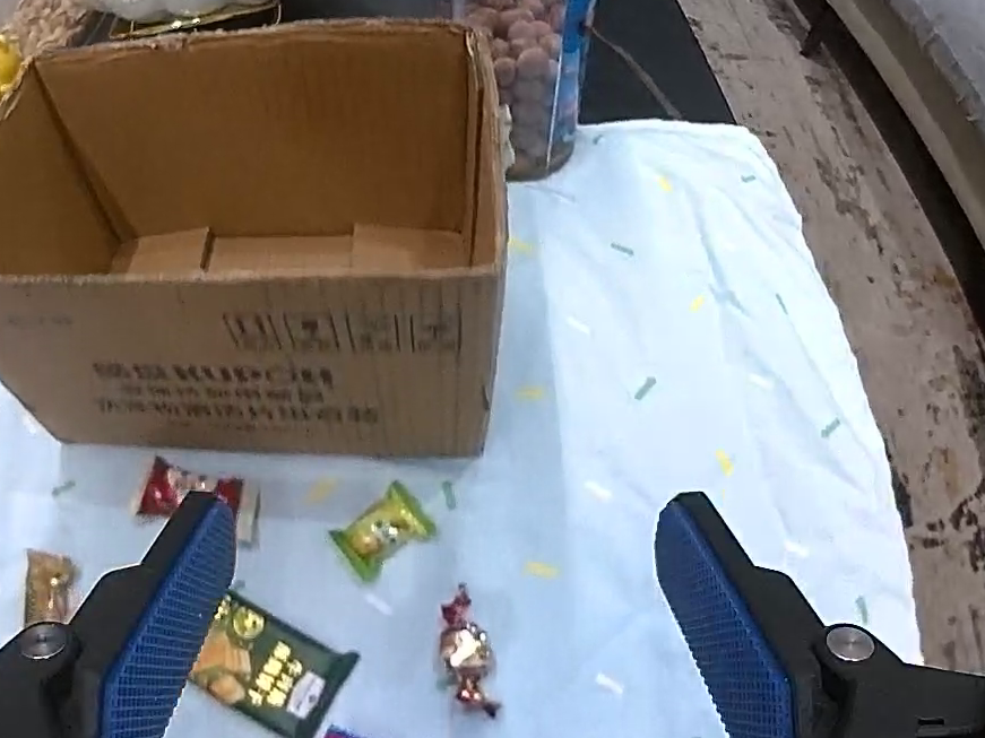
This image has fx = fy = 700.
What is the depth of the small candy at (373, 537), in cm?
32.7
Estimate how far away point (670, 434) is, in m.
0.342
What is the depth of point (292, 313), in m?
0.228
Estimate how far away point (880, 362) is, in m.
0.821
